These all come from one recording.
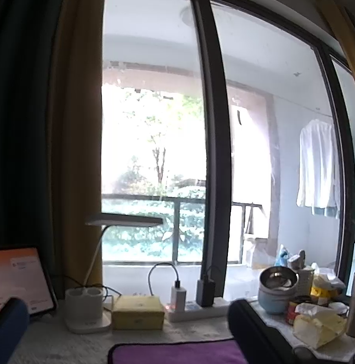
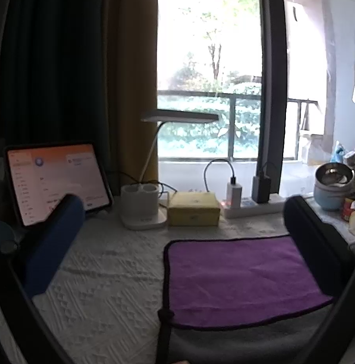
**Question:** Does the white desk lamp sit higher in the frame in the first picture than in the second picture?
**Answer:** no

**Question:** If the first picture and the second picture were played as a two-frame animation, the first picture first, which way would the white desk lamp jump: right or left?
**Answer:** right

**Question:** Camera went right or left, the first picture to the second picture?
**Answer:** left

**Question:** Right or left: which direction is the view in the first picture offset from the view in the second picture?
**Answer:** right

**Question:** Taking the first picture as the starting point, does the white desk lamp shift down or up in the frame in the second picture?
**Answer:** up

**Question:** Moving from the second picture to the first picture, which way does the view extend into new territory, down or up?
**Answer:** up

